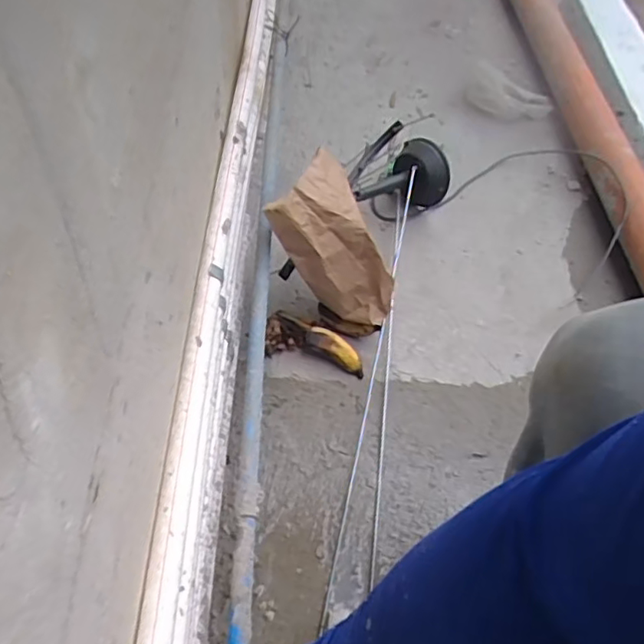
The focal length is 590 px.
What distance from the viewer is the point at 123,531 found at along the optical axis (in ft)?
1.241

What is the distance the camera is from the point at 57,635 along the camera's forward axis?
26.7cm

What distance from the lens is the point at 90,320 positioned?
0.924 feet

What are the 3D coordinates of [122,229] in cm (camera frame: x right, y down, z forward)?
(-11.3, -5.2, 33.5)

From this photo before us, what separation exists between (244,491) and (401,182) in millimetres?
624

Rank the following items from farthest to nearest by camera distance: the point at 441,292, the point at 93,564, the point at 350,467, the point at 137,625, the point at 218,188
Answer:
the point at 441,292
the point at 350,467
the point at 218,188
the point at 137,625
the point at 93,564

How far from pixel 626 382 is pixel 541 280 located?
0.714 metres

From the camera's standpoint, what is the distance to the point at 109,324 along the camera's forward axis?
0.312 meters

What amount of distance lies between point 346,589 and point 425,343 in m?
0.387

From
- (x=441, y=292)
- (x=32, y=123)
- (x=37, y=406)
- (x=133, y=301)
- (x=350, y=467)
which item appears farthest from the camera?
(x=441, y=292)

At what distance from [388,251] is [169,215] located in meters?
0.651

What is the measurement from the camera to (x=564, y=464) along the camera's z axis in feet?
1.059

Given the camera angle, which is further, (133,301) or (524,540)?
(133,301)

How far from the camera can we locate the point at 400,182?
3.359 feet

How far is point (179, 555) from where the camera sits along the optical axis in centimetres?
45.9

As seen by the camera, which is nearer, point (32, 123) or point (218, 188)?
point (32, 123)

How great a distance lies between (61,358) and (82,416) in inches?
1.87

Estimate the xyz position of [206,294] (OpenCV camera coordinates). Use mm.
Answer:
(-117, -28, 598)

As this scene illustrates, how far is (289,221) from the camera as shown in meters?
0.738

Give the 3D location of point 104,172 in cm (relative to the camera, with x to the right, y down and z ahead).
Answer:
(-10.6, -7.3, 28.9)

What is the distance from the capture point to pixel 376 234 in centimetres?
105.8

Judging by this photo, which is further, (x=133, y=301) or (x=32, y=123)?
(x=133, y=301)

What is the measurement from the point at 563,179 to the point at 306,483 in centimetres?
82.9
